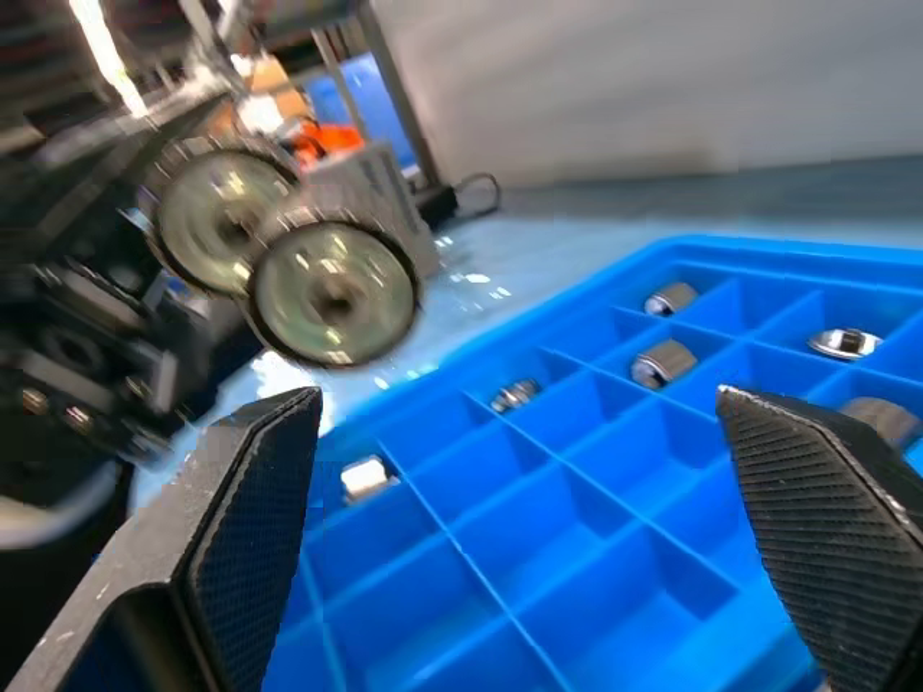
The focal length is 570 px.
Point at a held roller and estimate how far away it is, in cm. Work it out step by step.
Position in the image: (332, 290)
Edge pixels: (332, 185), (332, 366)
Size in pixels = 366 − 185 = 181 px
Physical size ≈ 3.9 cm
Distance = focal length × physical size / size in pixels = 570 × 3.9 / 181 = 12.3 cm
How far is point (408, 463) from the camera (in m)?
0.320
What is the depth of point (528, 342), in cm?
34.4
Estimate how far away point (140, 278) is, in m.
0.141
